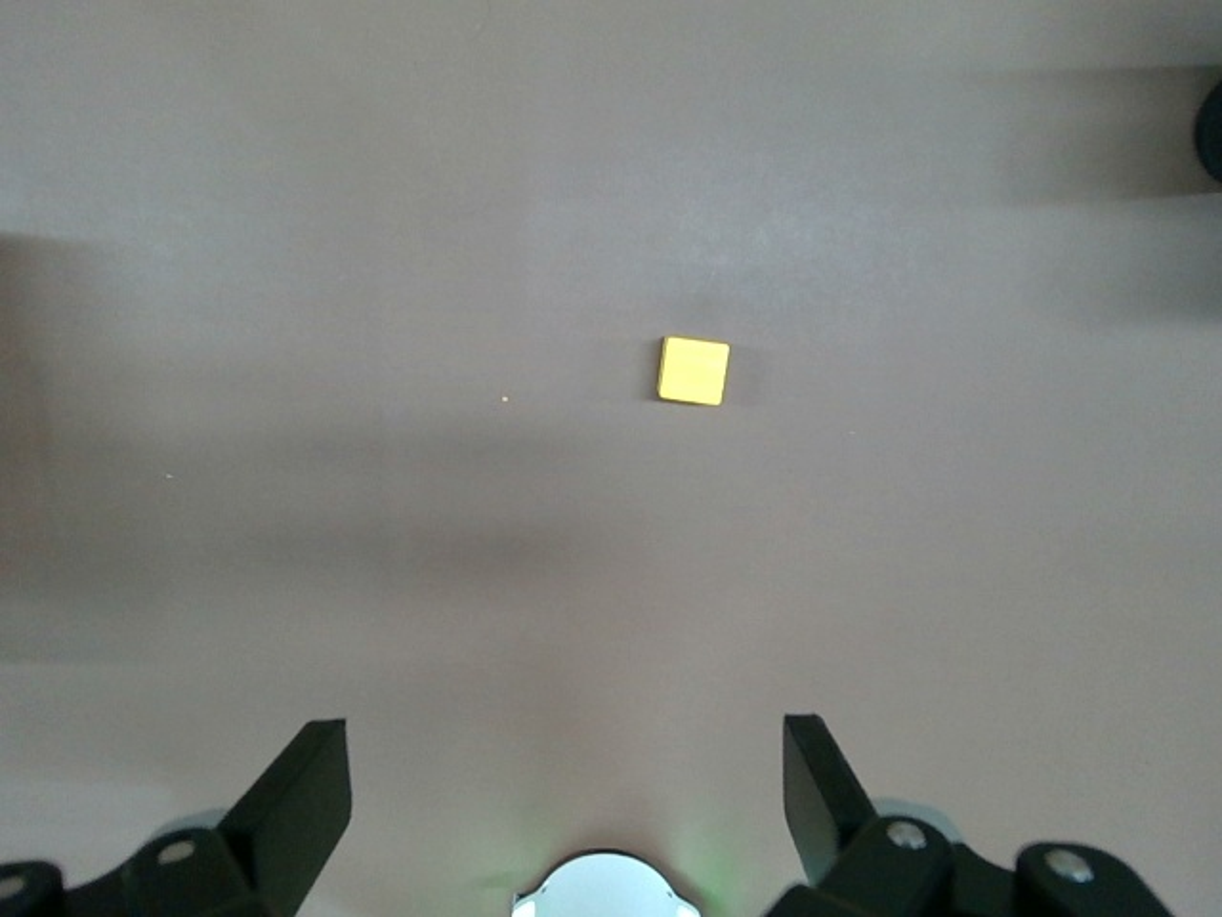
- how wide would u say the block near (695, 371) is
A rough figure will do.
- 2 inches
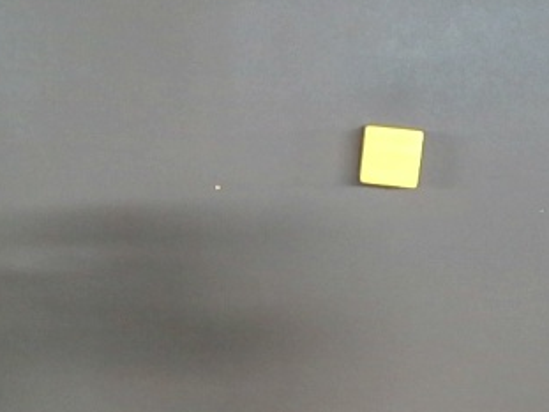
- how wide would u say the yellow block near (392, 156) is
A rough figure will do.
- 2 inches
